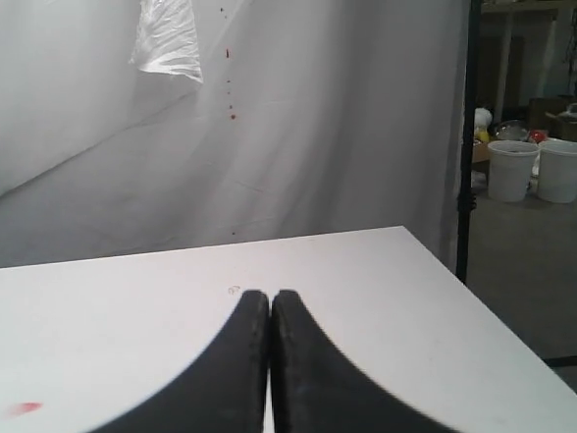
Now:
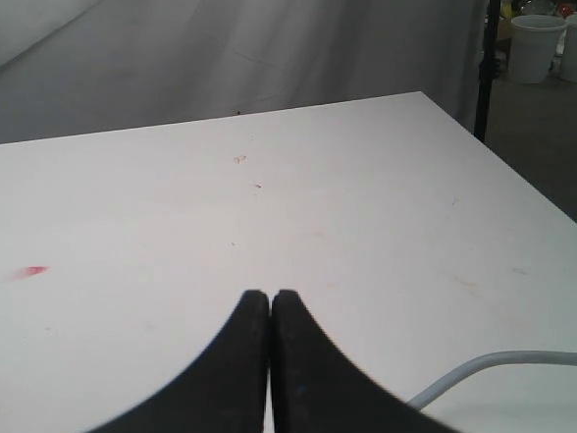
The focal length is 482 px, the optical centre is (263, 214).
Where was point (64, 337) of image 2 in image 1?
out of view
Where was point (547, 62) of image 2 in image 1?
[524, 183]
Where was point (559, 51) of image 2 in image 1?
[535, 172]
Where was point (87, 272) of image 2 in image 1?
[80, 412]
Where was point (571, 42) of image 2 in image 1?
[545, 165]
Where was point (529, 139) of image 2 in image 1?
[513, 257]
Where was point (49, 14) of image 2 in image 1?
[64, 145]
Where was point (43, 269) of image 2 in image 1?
[38, 406]
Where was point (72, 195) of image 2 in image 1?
[70, 326]
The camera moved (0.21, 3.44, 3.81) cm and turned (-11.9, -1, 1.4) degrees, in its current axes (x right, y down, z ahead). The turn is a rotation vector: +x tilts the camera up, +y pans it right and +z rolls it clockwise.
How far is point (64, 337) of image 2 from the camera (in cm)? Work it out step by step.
Match in image 1: out of view, so can't triangulate
Depth ≈ 35.3 cm
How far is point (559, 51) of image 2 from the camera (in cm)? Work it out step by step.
Match in image 1: (535, 172)
Lens distortion: small
With the camera's turn undone = (535, 172) rotated by (11.9, 1, -1.4) degrees = (556, 59)
Parallax in y = 59 − 51 = 8 px, too small to triangulate
Depth ≈ 260.9 cm
